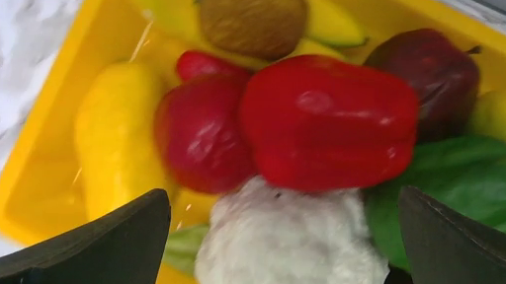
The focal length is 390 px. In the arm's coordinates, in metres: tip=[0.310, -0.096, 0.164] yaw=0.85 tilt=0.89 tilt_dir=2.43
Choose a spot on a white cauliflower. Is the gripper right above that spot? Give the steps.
White cauliflower: at (288, 255)
Where the gripper would land: (288, 186)
Error right in the image ≈ -0.001 m
Error up in the image ≈ -0.040 m
Image right, in the arm's axes = (cos(yaw), sin(yaw)) = (cos(0.85), sin(0.85)) = (0.660, 0.751)
Image up, in the arm's axes = (-sin(yaw), cos(yaw)) = (-0.751, 0.660)
Move = error right * image right + error up * image up = -0.001 * (0.660, 0.751) + (-0.040) * (-0.751, 0.660) = (0.029, -0.027) m
New position = tip + move = (0.310, -0.096) + (0.029, -0.027) = (0.339, -0.123) m
Length of the move = sqrt(0.029^2 + (-0.027)^2) = 0.040 m
Lined up (within 0.02 m)? 0.040 >= 0.02, so no
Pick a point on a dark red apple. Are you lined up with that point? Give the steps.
Dark red apple: at (441, 73)
Where the gripper would land: (288, 186)
Error right in the image ≈ 0.088 m
Error up in the image ≈ 0.062 m
Image right, in the arm's axes = (cos(yaw), sin(yaw)) = (cos(0.85), sin(0.85)) = (0.660, 0.751)
Image up, in the arm's axes = (-sin(yaw), cos(yaw)) = (-0.751, 0.660)
Move = error right * image right + error up * image up = 0.088 * (0.660, 0.751) + 0.062 * (-0.751, 0.660) = (0.012, 0.107) m
New position = tip + move = (0.310, -0.096) + (0.012, 0.107) = (0.322, 0.011) m
Length of the move = sqrt(0.012^2 + 0.107^2) = 0.108 m
Lined up (within 0.02 m)? 0.108 >= 0.02, so no
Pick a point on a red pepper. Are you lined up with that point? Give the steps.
Red pepper: at (329, 124)
Where the gripper would land: (288, 186)
Error right in the image ≈ 0.022 m
Error up in the image ≈ 0.031 m
Image right, in the arm's axes = (cos(yaw), sin(yaw)) = (cos(0.85), sin(0.85)) = (0.660, 0.751)
Image up, in the arm's axes = (-sin(yaw), cos(yaw)) = (-0.751, 0.660)
Move = error right * image right + error up * image up = 0.022 * (0.660, 0.751) + 0.031 * (-0.751, 0.660) = (-0.009, 0.037) m
New position = tip + move = (0.310, -0.096) + (-0.009, 0.037) = (0.301, -0.059) m
Length of the move = sqrt((-0.009)^2 + 0.037^2) = 0.038 m
Lined up (within 0.02 m)? 0.038 >= 0.02, so no
